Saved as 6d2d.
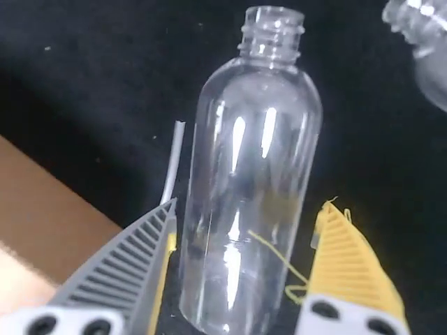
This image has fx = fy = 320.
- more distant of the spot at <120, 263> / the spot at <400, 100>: The spot at <400, 100>.
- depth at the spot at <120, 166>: 0.142 m.
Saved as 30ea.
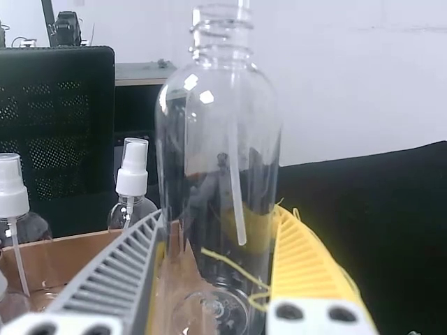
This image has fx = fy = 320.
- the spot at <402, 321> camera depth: 0.287 m.
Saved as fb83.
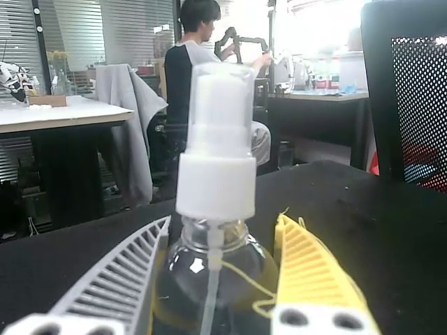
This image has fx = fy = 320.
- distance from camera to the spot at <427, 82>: 0.348 m.
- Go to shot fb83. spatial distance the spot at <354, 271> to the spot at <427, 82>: 0.244 m.
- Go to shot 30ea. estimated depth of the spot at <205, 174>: 0.102 m.
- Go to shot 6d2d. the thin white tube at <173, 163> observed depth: 0.140 m.
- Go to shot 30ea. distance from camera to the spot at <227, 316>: 0.106 m.
